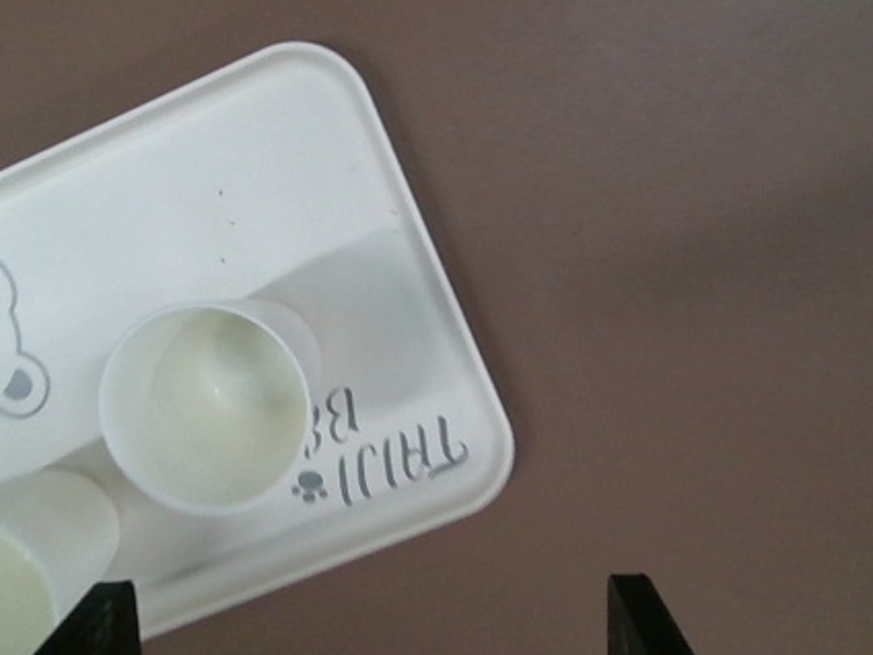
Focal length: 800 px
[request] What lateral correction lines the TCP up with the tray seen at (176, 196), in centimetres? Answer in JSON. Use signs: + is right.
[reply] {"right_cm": -9.9}
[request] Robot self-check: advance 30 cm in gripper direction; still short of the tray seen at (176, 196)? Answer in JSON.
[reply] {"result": false}
